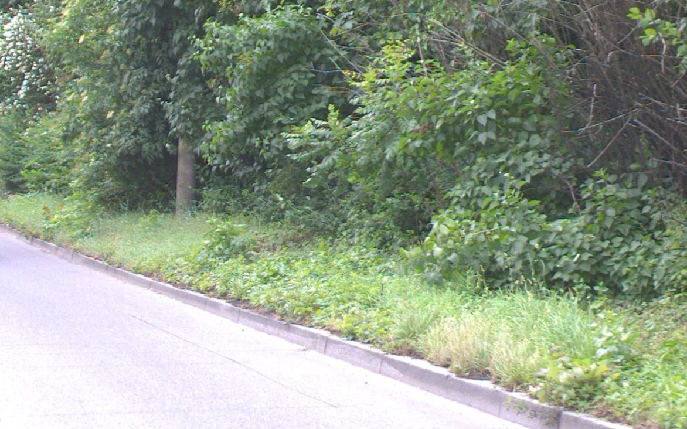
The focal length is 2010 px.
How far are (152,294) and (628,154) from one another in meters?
6.99

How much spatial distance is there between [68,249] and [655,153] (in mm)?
14878

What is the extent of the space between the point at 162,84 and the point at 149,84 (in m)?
0.19

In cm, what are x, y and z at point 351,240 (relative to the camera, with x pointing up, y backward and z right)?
(-27, -2082, 8)

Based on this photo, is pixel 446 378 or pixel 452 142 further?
pixel 452 142

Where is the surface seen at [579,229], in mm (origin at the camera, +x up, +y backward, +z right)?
(-109, -14802, 1736)

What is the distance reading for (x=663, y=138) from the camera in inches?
535

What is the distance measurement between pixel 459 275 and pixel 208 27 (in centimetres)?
1054

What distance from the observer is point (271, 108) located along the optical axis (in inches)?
840

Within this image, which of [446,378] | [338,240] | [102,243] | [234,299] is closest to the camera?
[446,378]

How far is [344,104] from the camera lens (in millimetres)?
20969

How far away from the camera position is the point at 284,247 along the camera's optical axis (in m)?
22.2

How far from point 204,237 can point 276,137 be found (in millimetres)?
2565

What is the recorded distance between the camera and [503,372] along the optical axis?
12.1m

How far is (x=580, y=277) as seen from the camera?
1486cm

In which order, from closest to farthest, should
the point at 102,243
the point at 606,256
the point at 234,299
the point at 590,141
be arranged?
the point at 606,256 < the point at 590,141 < the point at 234,299 < the point at 102,243

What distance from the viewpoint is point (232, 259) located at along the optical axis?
2051 centimetres

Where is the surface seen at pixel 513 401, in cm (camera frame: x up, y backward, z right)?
(-105, -1145, 97)

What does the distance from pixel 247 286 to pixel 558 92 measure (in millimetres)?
4179

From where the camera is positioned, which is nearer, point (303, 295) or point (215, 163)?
point (303, 295)

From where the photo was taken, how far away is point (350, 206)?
68.8ft

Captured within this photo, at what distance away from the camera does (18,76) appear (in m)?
40.5
